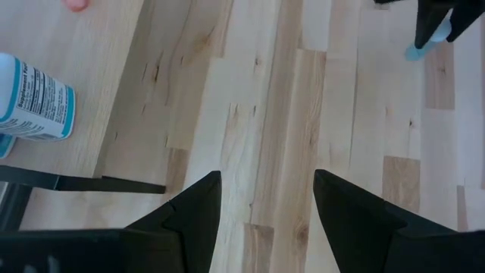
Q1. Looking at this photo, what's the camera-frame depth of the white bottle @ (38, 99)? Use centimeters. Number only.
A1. 17.7

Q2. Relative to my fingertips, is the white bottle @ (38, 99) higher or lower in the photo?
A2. higher

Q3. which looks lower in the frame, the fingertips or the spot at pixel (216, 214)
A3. the spot at pixel (216, 214)

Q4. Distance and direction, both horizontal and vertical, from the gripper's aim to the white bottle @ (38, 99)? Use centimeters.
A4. 16.1 to the left, 2.2 up

